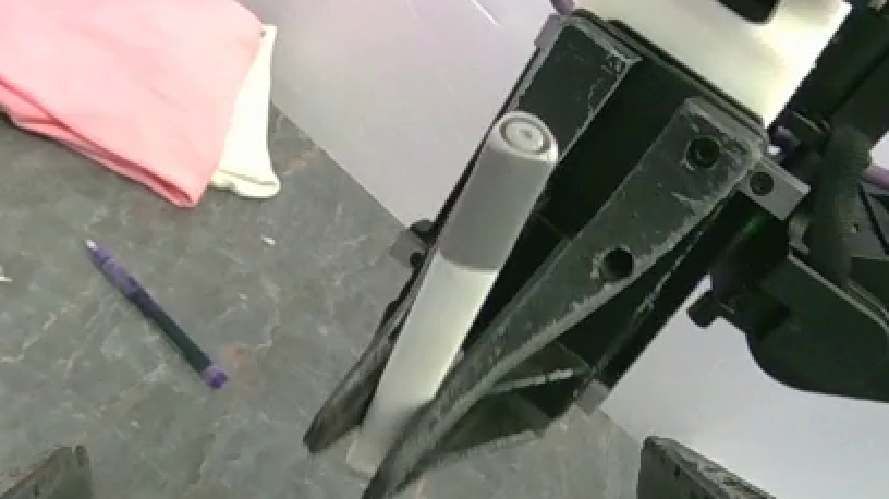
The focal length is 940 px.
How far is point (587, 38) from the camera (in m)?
0.225
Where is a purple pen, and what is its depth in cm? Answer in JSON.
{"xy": [105, 262], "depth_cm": 56.0}
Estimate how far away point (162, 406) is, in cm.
51.3
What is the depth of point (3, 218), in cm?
54.4
